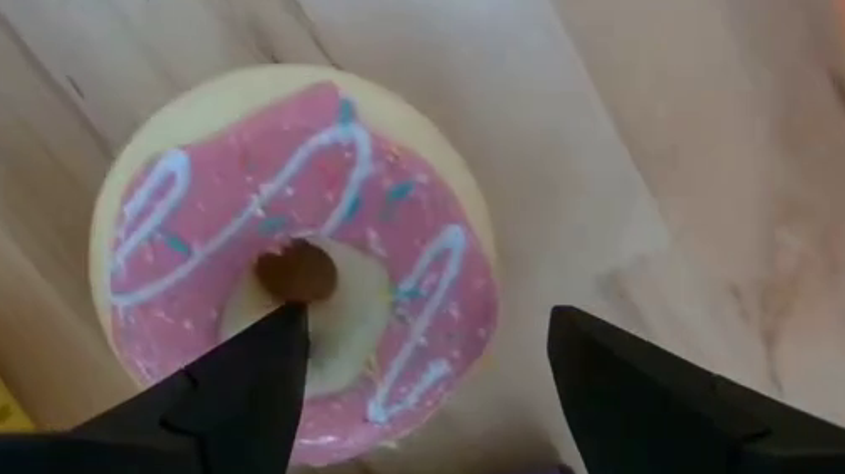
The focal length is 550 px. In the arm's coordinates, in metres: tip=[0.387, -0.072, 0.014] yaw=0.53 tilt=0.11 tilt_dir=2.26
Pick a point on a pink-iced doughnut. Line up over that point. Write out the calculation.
Pink-iced doughnut: pixel (299, 267)
Where the gripper would land: (431, 326)
Error right in the picture ≈ -0.027 m
Error up in the picture ≈ 0.011 m
Picture right, in the arm's axes = (cos(yaw), sin(yaw)) = (cos(0.53), sin(0.53)) = (0.863, 0.506)
Picture up, in the arm's axes = (-sin(yaw), cos(yaw)) = (-0.506, 0.863)
Move = error right × picture right + error up × picture up = -0.027 × (0.863, 0.506) + 0.011 × (-0.506, 0.863) = (-0.029, -0.004) m
New position = tip + move = (0.387, -0.072) + (-0.029, -0.004) = (0.358, -0.076) m
Length of the move = √((-0.029)² + (-0.004)²) = 0.029 m
Lined up already (within 0.02 m)? 0.029 ≥ 0.02, so no
